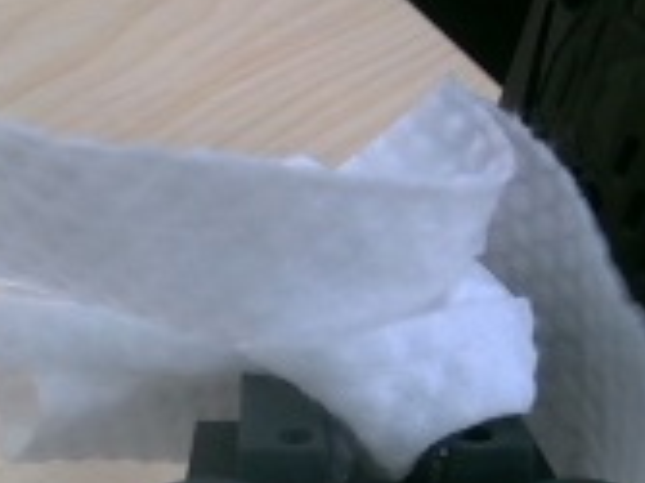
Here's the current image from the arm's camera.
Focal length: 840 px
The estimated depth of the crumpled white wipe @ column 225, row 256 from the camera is 0.089 m.
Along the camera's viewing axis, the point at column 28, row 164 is 0.088 m out.
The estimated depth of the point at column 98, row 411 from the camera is 0.099 m.
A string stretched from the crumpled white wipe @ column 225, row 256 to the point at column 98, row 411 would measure 0.027 m.
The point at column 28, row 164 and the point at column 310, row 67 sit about 0.266 m from each other.
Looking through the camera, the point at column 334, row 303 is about 0.089 m away.
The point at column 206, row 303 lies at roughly 0.091 m from the camera.
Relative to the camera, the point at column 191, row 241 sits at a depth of 0.089 m.
